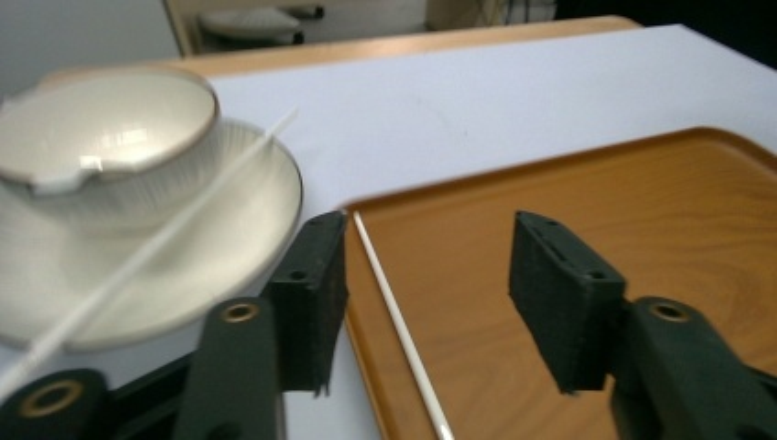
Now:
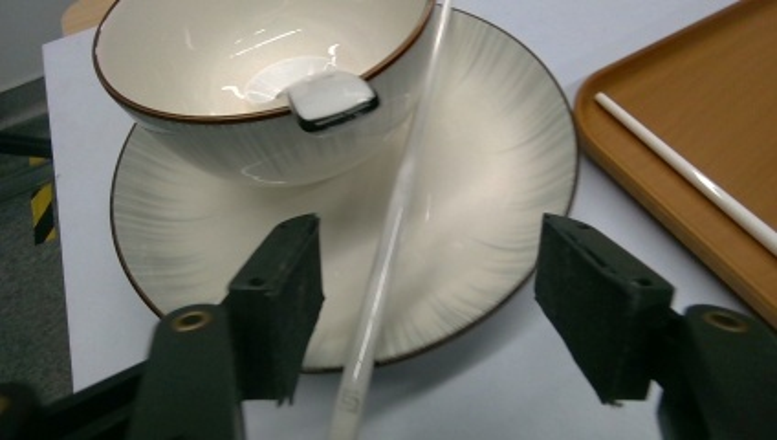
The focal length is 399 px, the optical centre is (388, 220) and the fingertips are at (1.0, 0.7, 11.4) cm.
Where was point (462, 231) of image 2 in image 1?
[205, 286]
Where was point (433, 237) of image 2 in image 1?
[180, 288]
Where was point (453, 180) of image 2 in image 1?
[222, 251]
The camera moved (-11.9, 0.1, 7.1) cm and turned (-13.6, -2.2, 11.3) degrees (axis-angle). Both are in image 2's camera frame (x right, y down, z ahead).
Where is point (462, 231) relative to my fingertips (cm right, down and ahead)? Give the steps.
Match in image 1: (205, 286)
Lens distortion: small
With the camera's turn undone = (205, 286) rotated by (13.6, 2.2, -11.3) degrees = (233, 223)
Shift in x = 233 - 462 = -229 px
Pixels from centre = 233 - 388 = -155 px
Depth = (focal length × move right - pixels from centre × move ahead) / shift = (399 × (-11.9) - (-155) × 7.1) / (-229) = (-4748.1 - (-1100.5)) / (-229) = -3647.6 / (-229) = 15.9 cm
Right of the camera = (x - centre x) × depth / focal length = (462 - 388) × 15.9 / 399 = 2.9 cm
Down from the camera = (y - centre y) × depth / focal length = (231 - 220) × 15.9 / 399 = 0.4 cm
From the fingertips = (right, down, depth) - fingertips = (2.9, 0.4, 15.9) - (1.0, 0.7, 11.4) = (1.9, -0.3, 4.5) cm
Is that point where the fingertips would close? no
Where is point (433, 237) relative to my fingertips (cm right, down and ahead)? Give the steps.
Match in image 1: (180, 288)
Lens distortion: small
With the camera's turn undone = (180, 288) rotated by (13.6, 2.2, -11.3) degrees = (211, 229)
Shift in x = 211 - 433 = -222 px
Pixels from centre = 211 - 388 = -177 px
Depth = (focal length × move right - pixels from centre × move ahead) / shift = (399 × (-11.9) - (-177) × 7.1) / (-222) = (-4748.1 - (-1256.7)) / (-222) = -3491.4 / (-222) = 15.7 cm
Right of the camera = (x - centre x) × depth / focal length = (433 - 388) × 15.7 / 399 = 1.8 cm
Down from the camera = (y - centre y) × depth / focal length = (237 - 220) × 15.7 / 399 = 0.7 cm
From the fingertips = (right, down, depth) - fingertips = (1.8, 0.7, 15.7) - (1.0, 0.7, 11.4) = (0.8, 0.0, 4.3) cm
Is that point where the fingertips would close? no
